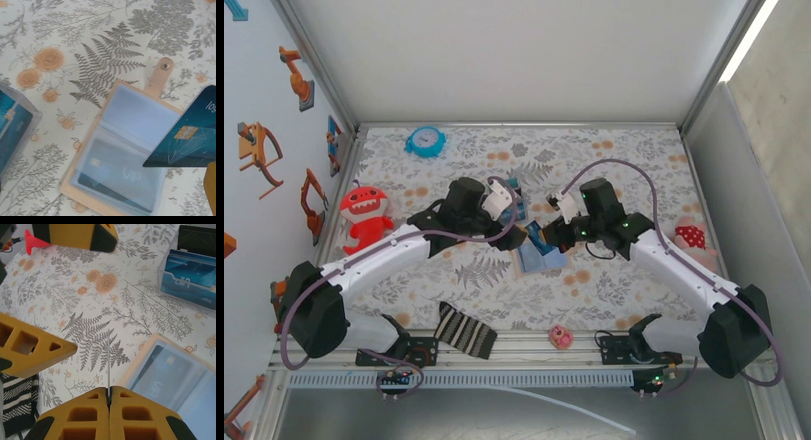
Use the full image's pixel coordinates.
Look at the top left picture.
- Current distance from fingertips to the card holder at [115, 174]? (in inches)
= 6.6
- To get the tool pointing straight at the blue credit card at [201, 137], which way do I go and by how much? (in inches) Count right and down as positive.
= (2.0, -0.1)
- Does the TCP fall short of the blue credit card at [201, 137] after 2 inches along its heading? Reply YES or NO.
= NO
